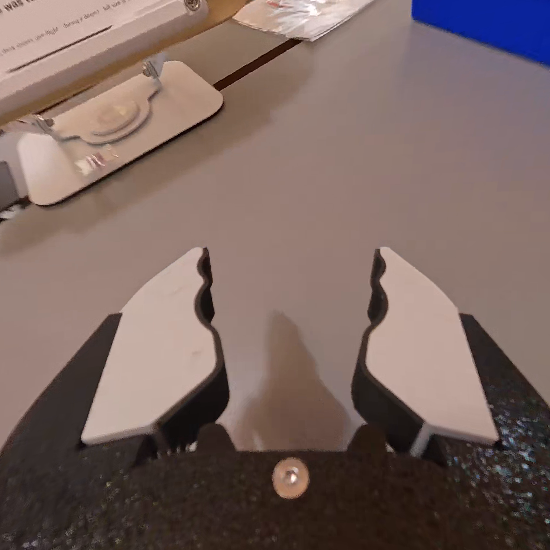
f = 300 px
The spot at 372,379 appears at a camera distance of 0.068 meters.
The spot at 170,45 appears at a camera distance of 0.241 meters.
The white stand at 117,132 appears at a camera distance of 0.339 meters.
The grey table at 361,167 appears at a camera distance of 0.243 meters.
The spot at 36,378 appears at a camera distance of 0.215 meters.
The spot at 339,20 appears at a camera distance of 0.370 meters.
